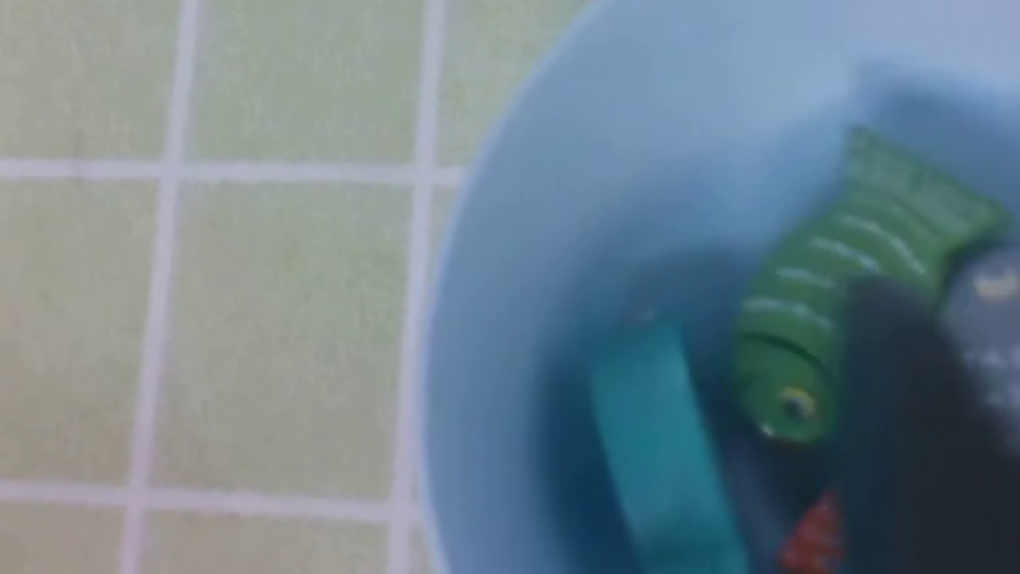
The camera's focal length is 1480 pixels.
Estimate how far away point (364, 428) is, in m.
0.221
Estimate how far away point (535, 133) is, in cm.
18.8
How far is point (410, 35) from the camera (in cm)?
23.6
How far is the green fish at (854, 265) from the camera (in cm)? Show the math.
Physical span ≈ 4.0 cm
Edges: (740, 400), (936, 170)
Span in pixels = √((936 - 740)² + (400 - 170)²) = 302 px
Depth = focal length × physical span / span in pixels = 1480 × 4.0 / 302 = 19.6 cm
